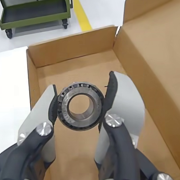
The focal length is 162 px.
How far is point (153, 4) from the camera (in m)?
0.332
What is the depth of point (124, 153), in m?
0.071
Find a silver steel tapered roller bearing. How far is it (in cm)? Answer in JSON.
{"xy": [80, 118], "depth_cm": 12.3}
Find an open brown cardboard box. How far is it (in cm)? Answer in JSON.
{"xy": [72, 45], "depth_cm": 37.3}
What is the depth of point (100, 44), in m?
0.385
